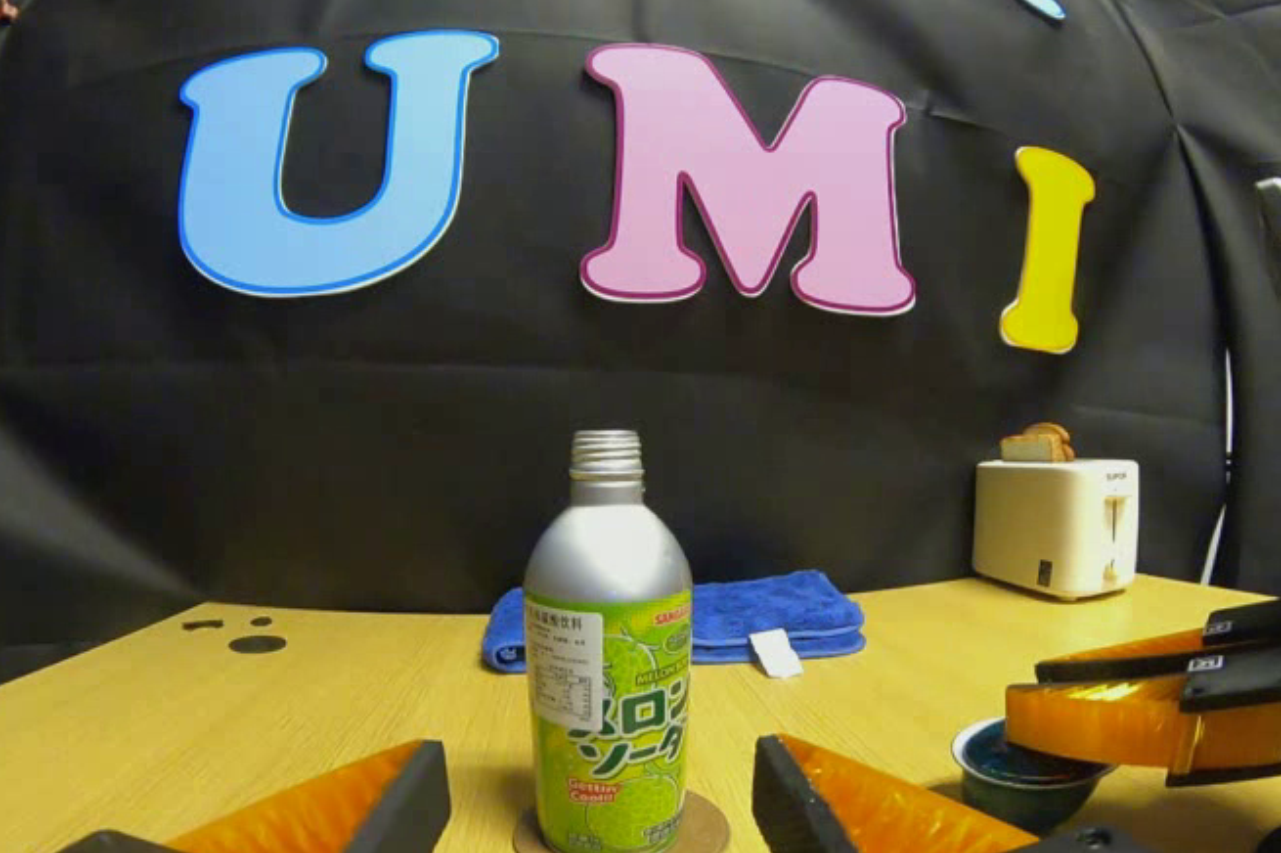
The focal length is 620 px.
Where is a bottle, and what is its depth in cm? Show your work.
Location: (605, 580)
Edges: (527, 646), (689, 646)
Size in the image = 689 − 527 = 162 px
Physical size ≈ 5.6 cm
Distance from the camera = focal length × physical size ÷ size in the image = 620 × 5.6 ÷ 162 = 21.4 cm
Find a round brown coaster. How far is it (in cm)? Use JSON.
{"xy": [701, 844], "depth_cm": 22.8}
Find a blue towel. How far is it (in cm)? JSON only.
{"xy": [761, 603], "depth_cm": 55.1}
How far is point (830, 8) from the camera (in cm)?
51.5
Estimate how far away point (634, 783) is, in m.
0.207
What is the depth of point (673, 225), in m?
0.541
